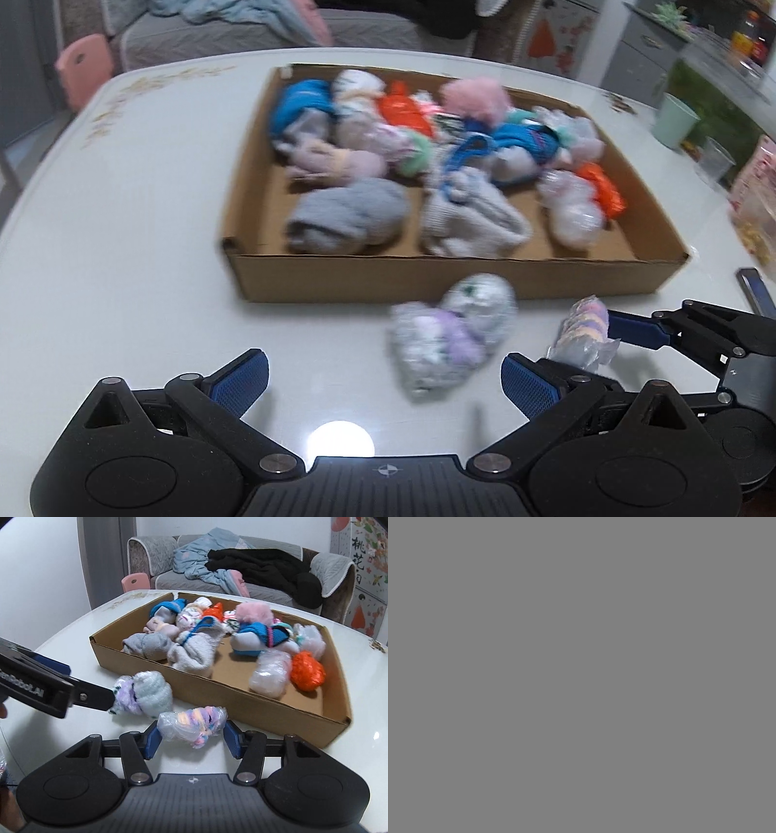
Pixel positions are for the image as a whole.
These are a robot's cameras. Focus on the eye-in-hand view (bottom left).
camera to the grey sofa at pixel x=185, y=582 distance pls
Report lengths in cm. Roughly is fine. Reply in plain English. Looks like 106 centimeters.
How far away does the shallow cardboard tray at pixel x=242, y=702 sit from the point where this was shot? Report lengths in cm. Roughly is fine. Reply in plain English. Looks like 15 centimeters.
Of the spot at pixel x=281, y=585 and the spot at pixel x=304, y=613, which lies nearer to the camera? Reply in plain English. The spot at pixel x=304, y=613, by the look of it.
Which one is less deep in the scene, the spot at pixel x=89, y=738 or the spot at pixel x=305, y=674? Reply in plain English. Looks like the spot at pixel x=89, y=738.
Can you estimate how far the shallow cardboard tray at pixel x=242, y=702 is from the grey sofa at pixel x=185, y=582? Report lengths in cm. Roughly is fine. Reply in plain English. 113 centimeters
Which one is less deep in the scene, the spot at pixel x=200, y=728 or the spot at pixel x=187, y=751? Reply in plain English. The closer one is the spot at pixel x=200, y=728.
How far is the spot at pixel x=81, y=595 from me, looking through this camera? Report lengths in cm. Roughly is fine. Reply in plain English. That's 109 centimeters.
